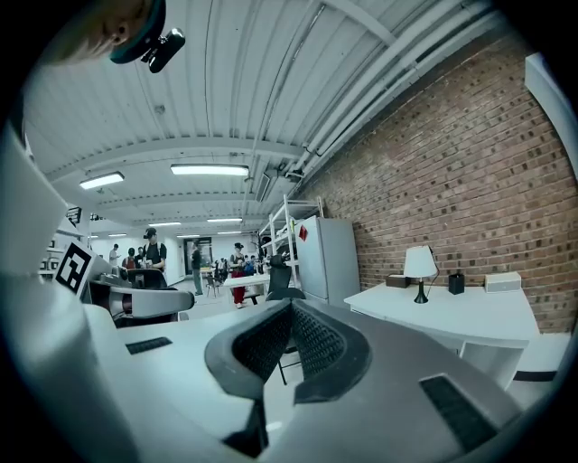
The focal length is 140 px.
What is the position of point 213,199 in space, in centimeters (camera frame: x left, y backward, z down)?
(203.5, -315.9, -85.4)

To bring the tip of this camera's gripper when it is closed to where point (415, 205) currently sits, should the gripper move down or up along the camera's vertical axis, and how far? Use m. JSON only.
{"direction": "up", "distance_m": 0.283}

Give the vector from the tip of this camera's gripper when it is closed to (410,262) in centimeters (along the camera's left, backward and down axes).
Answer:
(-73.6, -57.6, 13.3)

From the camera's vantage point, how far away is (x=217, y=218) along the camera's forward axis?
4.059m

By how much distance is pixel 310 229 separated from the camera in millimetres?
1425

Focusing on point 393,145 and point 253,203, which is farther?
point 253,203

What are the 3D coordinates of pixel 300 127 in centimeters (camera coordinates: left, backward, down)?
(-10.4, -166.1, -150.7)

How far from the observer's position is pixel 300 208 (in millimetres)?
2097

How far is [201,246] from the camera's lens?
13.876ft

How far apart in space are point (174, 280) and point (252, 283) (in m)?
4.394

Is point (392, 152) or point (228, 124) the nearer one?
point (392, 152)

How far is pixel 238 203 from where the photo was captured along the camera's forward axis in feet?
12.675

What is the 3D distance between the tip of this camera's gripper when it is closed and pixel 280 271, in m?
1.732

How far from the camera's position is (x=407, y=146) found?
2.899 ft

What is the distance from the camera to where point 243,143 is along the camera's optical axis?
1.706 meters

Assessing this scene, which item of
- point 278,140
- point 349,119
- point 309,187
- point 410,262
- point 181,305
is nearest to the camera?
point 181,305

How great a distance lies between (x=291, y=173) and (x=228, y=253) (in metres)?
3.475

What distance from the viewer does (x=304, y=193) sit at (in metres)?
2.714

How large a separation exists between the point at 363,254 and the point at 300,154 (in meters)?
1.790

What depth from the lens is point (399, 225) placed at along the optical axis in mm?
1075

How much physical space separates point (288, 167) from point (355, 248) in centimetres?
176.7

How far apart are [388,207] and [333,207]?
0.852 metres

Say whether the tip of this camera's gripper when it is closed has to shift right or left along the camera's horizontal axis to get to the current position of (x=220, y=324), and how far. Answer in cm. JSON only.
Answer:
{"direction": "left", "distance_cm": 3.5}

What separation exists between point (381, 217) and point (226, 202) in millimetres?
3766

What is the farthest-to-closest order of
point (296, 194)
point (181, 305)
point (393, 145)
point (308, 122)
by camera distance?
point (296, 194) > point (308, 122) > point (393, 145) > point (181, 305)

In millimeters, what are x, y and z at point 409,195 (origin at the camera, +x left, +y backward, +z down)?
(-1022, -961, -324)

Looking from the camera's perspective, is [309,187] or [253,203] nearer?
[309,187]
